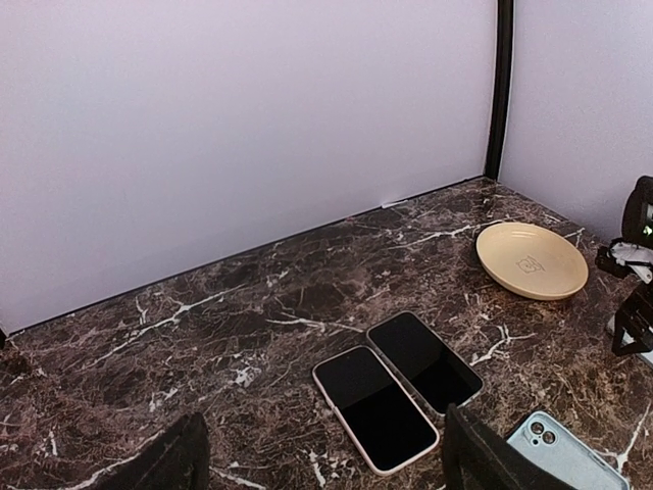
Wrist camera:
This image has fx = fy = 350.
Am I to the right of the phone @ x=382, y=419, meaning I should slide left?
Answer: No.
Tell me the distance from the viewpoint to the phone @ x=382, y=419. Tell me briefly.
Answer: The depth is 0.318m.
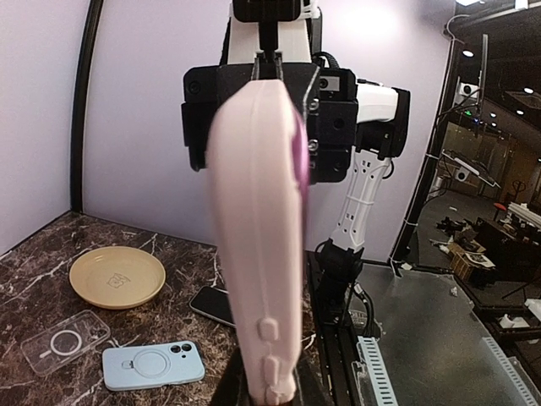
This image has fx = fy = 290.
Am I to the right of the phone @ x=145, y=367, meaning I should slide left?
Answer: Yes.
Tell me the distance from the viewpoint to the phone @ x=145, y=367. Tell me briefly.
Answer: The depth is 0.352m.
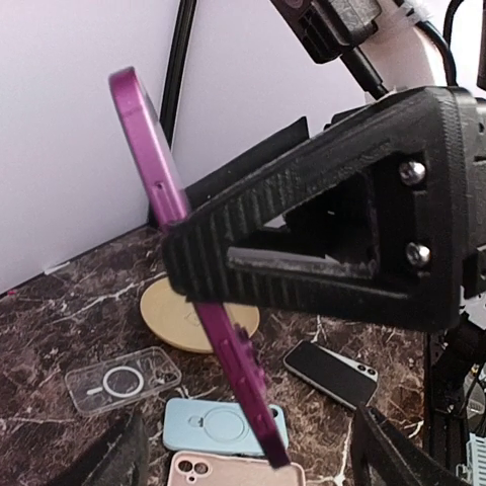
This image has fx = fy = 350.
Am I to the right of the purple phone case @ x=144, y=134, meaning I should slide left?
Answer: Yes.
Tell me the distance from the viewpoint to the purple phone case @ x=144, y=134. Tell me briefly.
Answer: The depth is 0.084m.
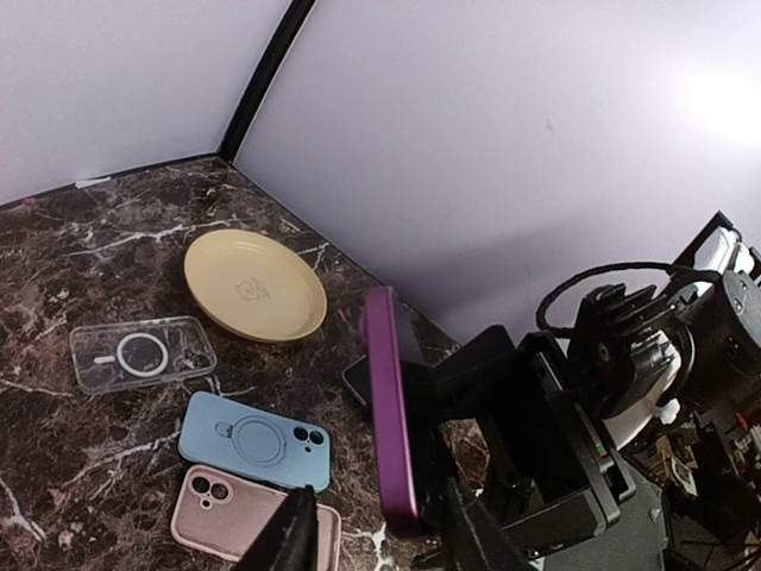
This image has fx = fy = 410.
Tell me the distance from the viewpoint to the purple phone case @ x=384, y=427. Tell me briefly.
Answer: The depth is 0.105m.
